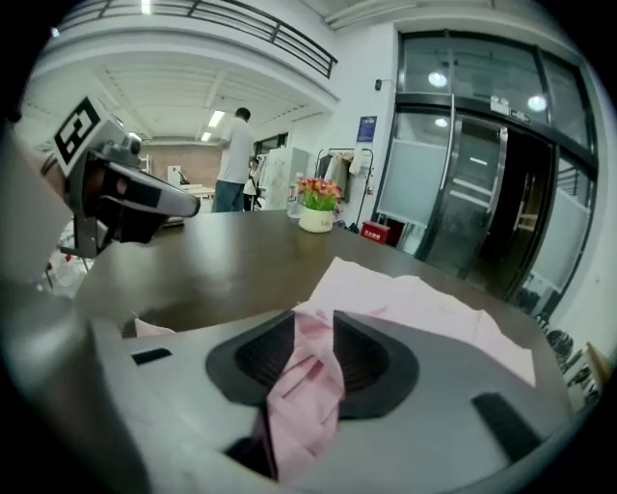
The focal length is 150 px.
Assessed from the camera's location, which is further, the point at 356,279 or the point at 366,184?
the point at 366,184

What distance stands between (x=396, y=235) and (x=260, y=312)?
2632 mm

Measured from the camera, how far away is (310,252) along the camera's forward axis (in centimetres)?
36.9

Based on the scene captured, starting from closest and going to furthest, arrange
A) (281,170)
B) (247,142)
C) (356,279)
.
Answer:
(356,279)
(247,142)
(281,170)

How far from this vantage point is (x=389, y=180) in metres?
2.135

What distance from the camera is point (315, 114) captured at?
8.077 feet

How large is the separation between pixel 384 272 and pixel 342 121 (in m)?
2.872

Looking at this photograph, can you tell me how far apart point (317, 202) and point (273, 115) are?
169.28 inches

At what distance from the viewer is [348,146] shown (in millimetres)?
2163

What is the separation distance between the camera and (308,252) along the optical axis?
0.367m

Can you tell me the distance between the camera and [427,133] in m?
1.514

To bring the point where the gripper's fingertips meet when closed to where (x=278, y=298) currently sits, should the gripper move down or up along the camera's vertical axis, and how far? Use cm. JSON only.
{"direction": "down", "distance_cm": 3.2}

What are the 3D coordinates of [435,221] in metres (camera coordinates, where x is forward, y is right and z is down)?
(1.696, 1.782, -0.298)

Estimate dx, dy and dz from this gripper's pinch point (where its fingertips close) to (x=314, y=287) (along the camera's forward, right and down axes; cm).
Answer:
(14.0, 1.4, 2.5)

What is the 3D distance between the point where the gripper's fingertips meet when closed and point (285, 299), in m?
0.112

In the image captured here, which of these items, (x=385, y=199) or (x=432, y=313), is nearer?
(x=432, y=313)

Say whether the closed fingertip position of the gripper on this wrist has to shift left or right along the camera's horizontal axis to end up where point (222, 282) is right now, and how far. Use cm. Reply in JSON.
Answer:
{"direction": "left", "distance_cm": 13.9}

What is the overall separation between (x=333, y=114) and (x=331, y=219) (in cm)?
288.1

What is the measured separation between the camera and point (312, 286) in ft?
0.818

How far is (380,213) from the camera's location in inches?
95.25

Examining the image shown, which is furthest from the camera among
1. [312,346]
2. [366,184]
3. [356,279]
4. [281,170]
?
[281,170]

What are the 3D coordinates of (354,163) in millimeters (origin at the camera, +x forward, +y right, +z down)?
(1896, 626, -1133)

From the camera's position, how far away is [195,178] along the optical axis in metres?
4.903

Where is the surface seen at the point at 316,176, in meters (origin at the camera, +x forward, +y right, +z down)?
(2.292, 0.100, -1.102)

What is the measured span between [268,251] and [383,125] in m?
2.504

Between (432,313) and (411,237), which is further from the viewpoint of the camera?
(411,237)

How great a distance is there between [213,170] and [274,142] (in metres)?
3.268
